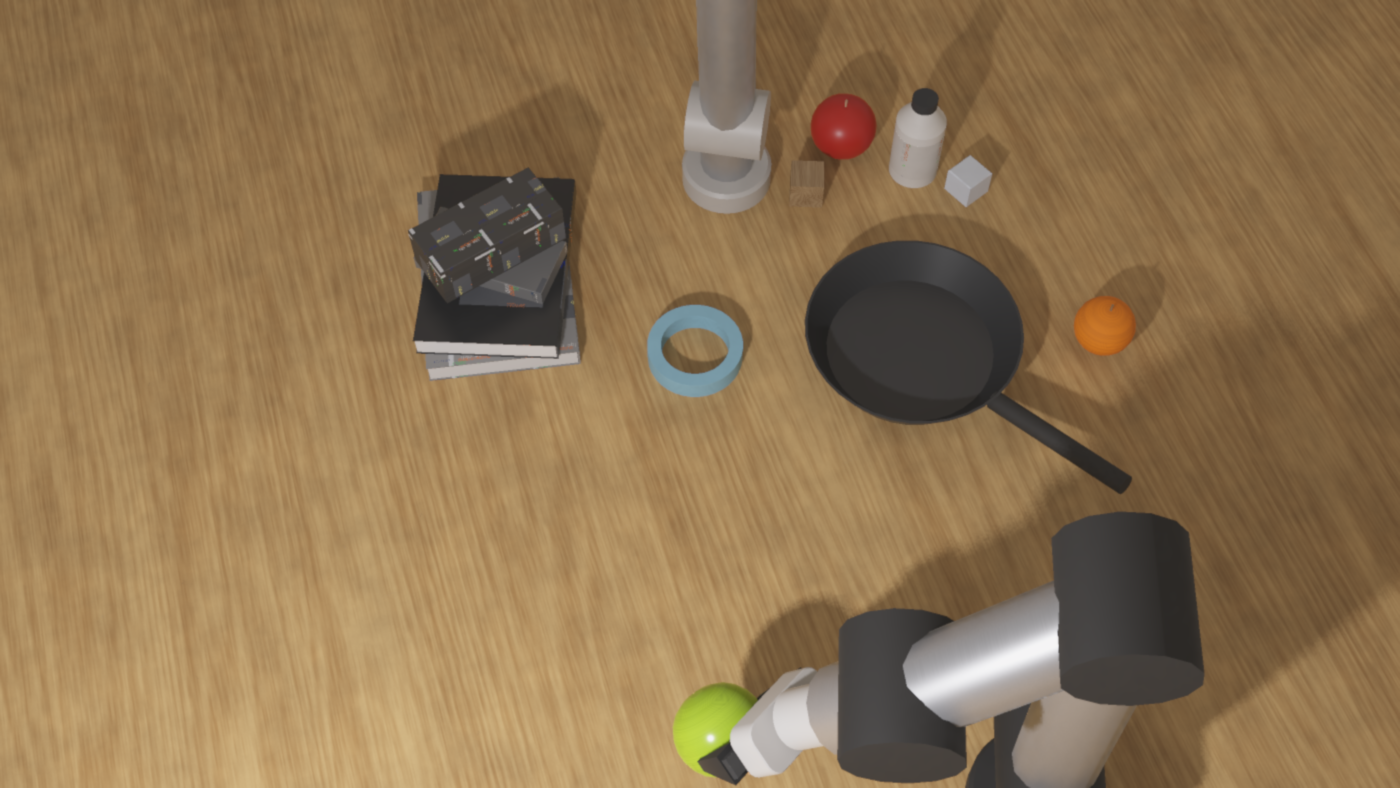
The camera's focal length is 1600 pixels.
<question>Estimate how far from the lens the cube seen at 806,183 is. A rough figure will do. Don't use digits.</question>
<answer>one hundred eighty-seven centimetres</answer>
<question>Give the depth of the bottle seen at 918,140 relative to the camera. A rough figure will do. Don't use digits.</question>
<answer>one hundred eighty-four centimetres</answer>
<question>What's the distance between point 1295,130 and the cube seen at 806,183? A rough figure will do. Don't use digits.</question>
<answer>sixty-one centimetres</answer>
<question>what is distance of the pan seen at 928,342 to the camera
A rough figure will do. Don't use digits.</question>
<answer>one hundred eighty centimetres</answer>
<question>Tell me how far into the scene point 429,310 sits, measured from the camera. A rough figure will do. Don't use digits.</question>
<answer>one hundred seventy-six centimetres</answer>
<question>What's the 3D distance the bottle seen at 918,140 to point 958,368? A rough figure will do. Don't use digits.</question>
<answer>twenty-seven centimetres</answer>
